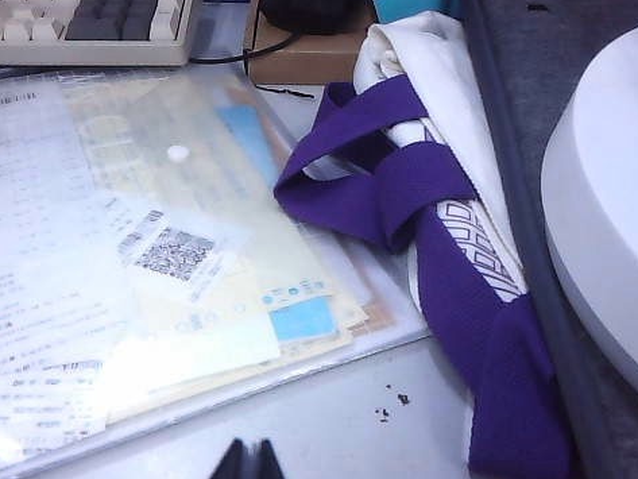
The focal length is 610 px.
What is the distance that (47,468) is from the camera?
218 mm

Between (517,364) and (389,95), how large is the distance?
0.151 m

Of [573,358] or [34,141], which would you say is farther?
[34,141]

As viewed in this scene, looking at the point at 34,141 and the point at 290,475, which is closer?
the point at 290,475

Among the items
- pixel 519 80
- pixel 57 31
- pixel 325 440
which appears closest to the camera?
pixel 325 440

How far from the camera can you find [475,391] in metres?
0.239

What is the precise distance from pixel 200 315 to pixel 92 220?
0.285 feet

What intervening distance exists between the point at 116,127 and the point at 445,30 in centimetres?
21.2

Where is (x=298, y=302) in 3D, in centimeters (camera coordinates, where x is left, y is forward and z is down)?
(0.9, 27.2, 2.8)

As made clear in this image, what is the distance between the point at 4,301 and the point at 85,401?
0.220 feet

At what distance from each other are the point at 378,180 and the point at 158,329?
0.397ft

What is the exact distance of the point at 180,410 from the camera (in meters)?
0.234

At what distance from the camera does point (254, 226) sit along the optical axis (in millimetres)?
308

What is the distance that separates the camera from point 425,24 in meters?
0.365

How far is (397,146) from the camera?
0.984ft

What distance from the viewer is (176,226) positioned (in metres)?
0.304

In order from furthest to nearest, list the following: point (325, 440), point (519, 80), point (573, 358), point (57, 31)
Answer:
point (57, 31) > point (519, 80) > point (325, 440) > point (573, 358)

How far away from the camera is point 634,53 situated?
0.235m

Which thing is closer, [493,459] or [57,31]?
[493,459]

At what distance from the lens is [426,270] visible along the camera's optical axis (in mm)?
267

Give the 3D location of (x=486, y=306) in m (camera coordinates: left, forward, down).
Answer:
(-0.065, 0.243, 0.026)

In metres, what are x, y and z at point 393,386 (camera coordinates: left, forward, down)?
(-0.030, 0.253, 0.060)

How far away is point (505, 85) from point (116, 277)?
20.3 cm
